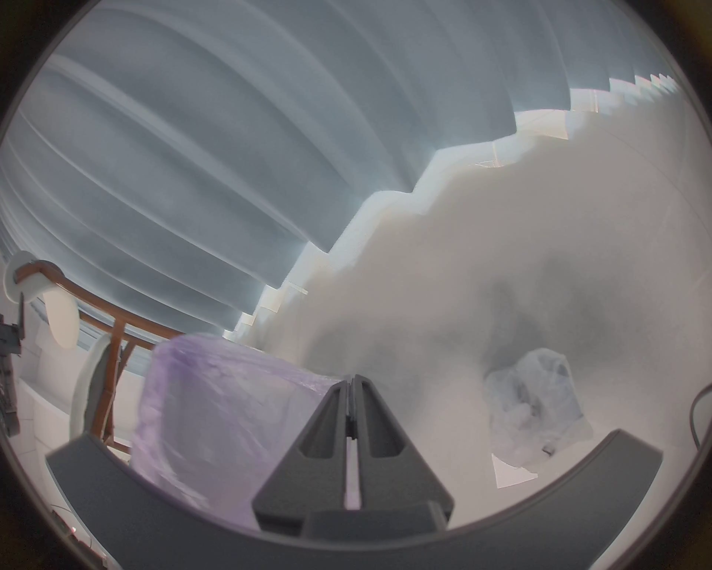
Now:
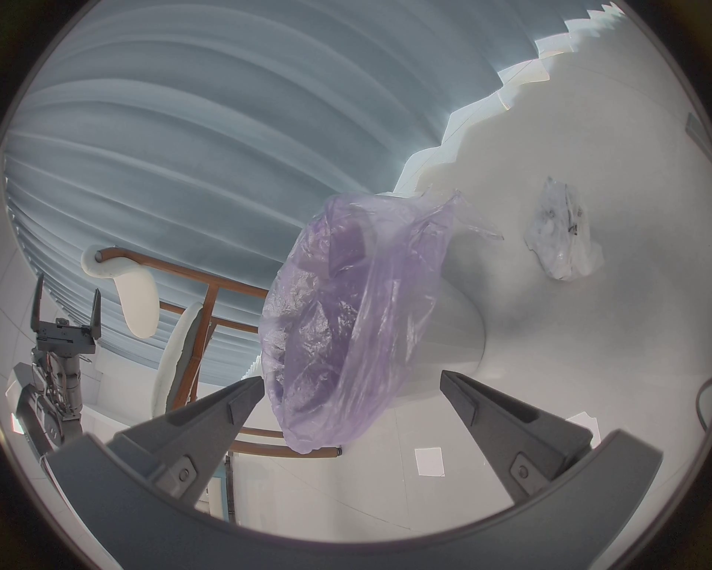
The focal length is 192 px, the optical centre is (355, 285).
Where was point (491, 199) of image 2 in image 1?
[458, 301]
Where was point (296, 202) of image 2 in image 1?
[219, 230]
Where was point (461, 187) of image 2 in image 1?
[423, 264]
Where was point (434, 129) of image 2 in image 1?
[410, 169]
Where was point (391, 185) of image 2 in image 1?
[338, 229]
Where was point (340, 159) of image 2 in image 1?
[274, 188]
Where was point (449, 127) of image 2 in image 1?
[430, 168]
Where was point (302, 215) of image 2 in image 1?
[224, 247]
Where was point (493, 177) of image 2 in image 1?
[469, 266]
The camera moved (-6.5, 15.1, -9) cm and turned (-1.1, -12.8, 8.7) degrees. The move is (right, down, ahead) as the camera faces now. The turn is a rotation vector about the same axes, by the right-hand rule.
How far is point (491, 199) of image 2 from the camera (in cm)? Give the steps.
Match in image 1: (458, 301)
Lens distortion: too large to triangulate
Depth by eye: about 28.9 cm
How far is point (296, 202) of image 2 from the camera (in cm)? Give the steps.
Match in image 1: (219, 230)
Lens distortion: too large to triangulate
Depth by eye: about 52.3 cm
